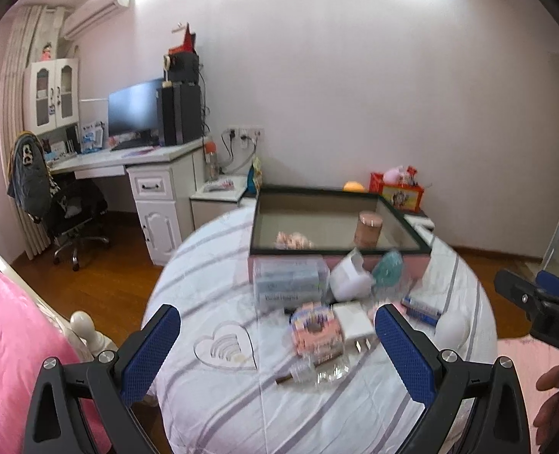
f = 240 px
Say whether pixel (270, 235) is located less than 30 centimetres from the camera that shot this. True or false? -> false
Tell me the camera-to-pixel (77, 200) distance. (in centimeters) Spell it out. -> one hundred twenty-three centimetres
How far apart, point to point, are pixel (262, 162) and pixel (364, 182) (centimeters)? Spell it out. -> seventy centimetres
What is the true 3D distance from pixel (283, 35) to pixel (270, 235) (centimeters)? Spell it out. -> one hundred forty-one centimetres
